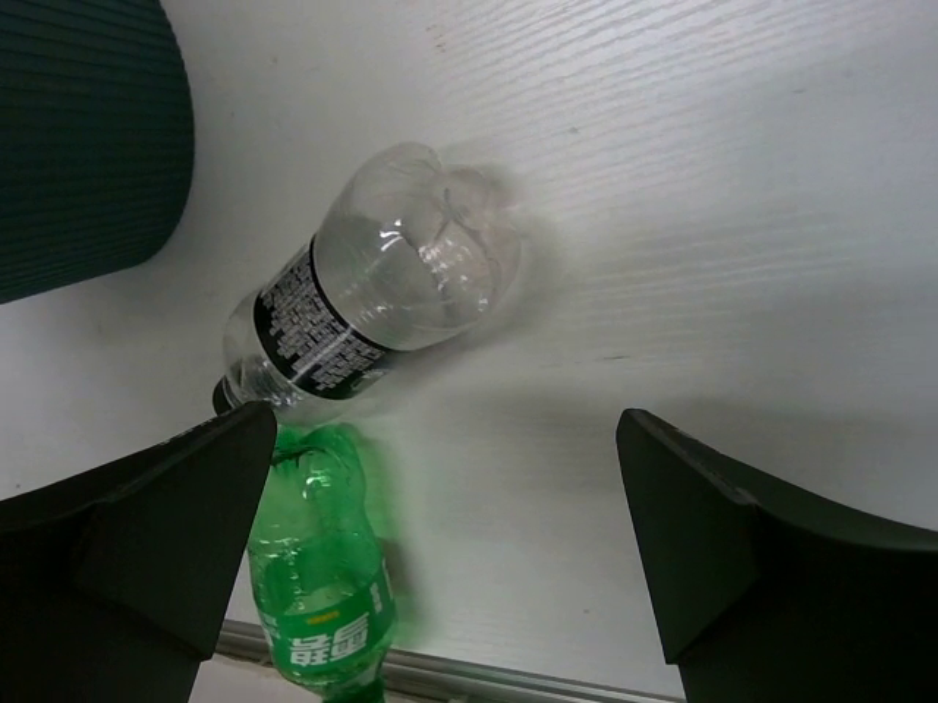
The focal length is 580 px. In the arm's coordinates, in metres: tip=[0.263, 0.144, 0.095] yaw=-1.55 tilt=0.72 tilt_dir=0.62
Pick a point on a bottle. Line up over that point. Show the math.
Bottle: at (412, 255)
Going straight down, the gripper lands at: (551, 343)
Error right in the image ≈ -0.030 m
Error up in the image ≈ 0.038 m
Image right, in the arm's axes = (cos(yaw), sin(yaw)) = (cos(-1.55), sin(-1.55)) = (0.021, -1.000)
Image up, in the arm's axes = (-sin(yaw), cos(yaw)) = (1.000, 0.021)
Move = error right · image right + error up · image up = -0.030 · (0.021, -1.000) + 0.038 · (1.000, 0.021) = (0.037, 0.031) m
New position = tip + move = (0.263, 0.144) + (0.037, 0.031) = (0.300, 0.175) m
Length of the move = √(0.037² + 0.031²) = 0.048 m
Lined up before the move (within 0.02 m)? 0.048 ≥ 0.02, so no
